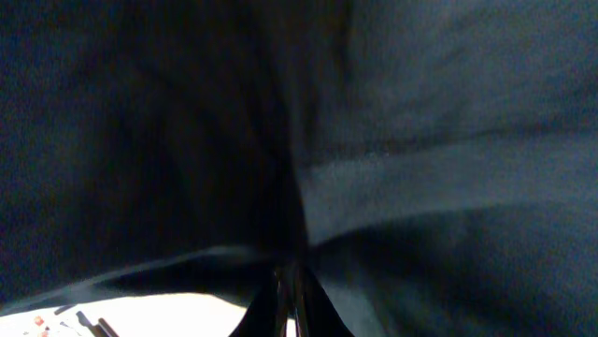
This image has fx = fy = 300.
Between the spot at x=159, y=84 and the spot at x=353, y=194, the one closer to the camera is the spot at x=353, y=194.
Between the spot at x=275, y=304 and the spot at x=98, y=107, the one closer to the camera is the spot at x=275, y=304.
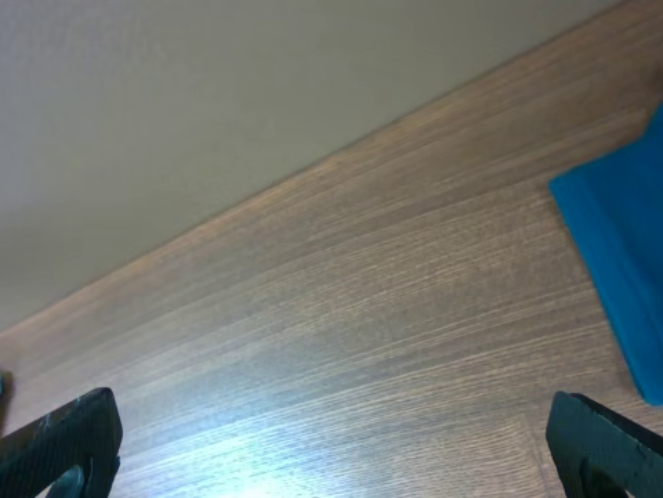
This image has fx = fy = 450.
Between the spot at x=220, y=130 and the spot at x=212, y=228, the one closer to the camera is the spot at x=220, y=130.
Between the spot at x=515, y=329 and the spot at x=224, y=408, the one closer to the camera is the spot at x=515, y=329.
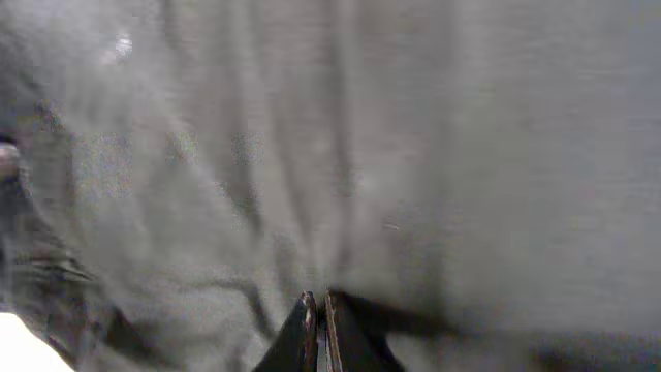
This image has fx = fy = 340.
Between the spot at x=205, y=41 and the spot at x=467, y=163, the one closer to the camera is the spot at x=467, y=163.
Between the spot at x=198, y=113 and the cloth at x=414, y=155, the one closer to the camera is the cloth at x=414, y=155.
